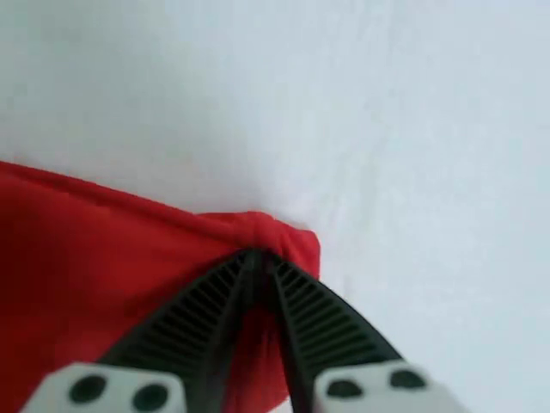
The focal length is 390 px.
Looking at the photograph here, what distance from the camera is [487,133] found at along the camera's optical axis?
4.96 inches

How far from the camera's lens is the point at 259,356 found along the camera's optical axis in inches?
5.24

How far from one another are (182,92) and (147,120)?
1.4 centimetres

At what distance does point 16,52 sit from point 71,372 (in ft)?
0.306

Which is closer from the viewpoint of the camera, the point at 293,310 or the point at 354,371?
the point at 354,371

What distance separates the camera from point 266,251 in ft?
0.418

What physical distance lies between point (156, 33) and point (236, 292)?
0.079 metres

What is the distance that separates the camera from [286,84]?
0.119 metres

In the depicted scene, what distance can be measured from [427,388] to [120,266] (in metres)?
0.093

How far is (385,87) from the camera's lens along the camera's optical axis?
4.76 inches

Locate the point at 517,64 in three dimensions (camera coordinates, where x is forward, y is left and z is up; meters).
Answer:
(0.122, -0.074, 0.044)

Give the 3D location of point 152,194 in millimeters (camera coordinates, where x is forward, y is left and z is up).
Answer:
(124, 42, 4)

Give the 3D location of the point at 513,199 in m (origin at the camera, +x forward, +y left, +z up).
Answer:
(0.132, -0.078, 0.003)

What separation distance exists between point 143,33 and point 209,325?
85mm

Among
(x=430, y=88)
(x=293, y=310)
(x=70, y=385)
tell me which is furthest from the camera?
(x=430, y=88)

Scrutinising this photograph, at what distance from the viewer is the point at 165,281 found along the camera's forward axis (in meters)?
0.126

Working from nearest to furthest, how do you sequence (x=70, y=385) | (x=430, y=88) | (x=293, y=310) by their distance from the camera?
(x=70, y=385) → (x=293, y=310) → (x=430, y=88)

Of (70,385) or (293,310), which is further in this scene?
(293,310)

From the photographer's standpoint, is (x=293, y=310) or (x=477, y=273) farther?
(x=477, y=273)

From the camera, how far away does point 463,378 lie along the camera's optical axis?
0.146 m

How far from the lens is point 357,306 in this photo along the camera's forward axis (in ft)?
0.449

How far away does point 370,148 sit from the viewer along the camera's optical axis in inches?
4.91

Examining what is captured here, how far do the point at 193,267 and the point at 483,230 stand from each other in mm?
99
